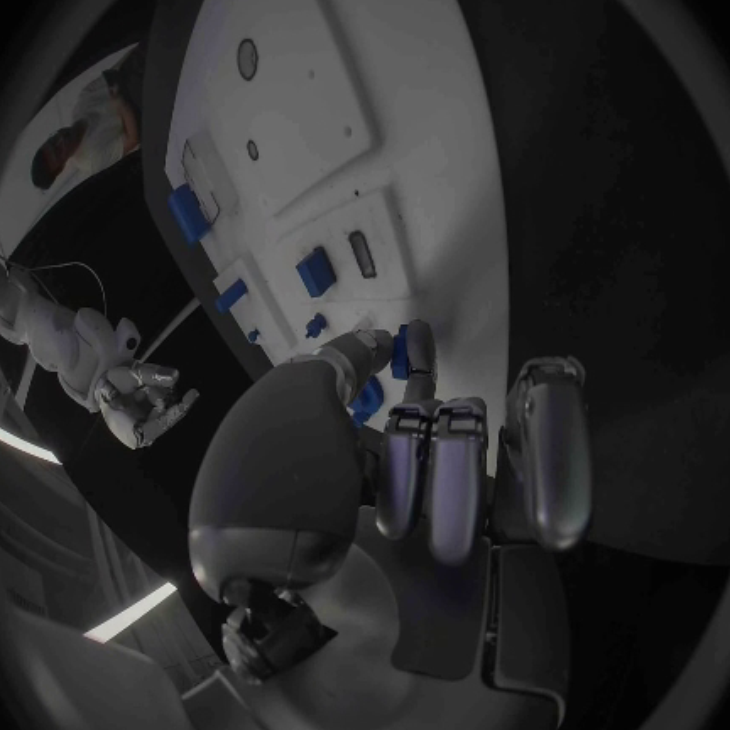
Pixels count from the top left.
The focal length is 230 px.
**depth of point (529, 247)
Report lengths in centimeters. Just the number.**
8.7

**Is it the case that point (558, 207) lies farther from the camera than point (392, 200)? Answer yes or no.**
No.

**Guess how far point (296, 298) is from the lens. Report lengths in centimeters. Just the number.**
22.6

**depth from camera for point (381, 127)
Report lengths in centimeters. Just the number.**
8.8

